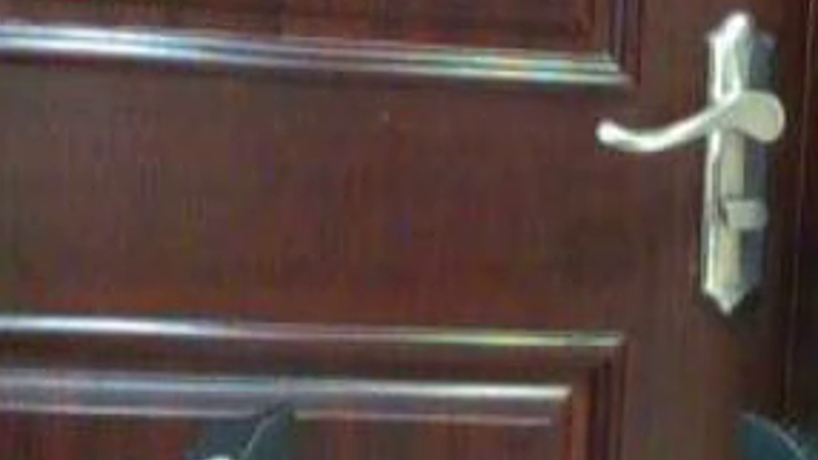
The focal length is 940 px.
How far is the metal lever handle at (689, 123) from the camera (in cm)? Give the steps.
Physical span: about 12.3 cm
Opposite edges: (598, 133), (786, 114)
Span in pixels = sqrt((786 - 598)^2 + (133 - 114)^2) = 189 px
Depth = focal length * physical span / span in pixels = 940 * 12.3 / 189 = 61.2 cm
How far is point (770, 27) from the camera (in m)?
0.644
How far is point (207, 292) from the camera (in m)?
0.636
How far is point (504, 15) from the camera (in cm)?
63.6
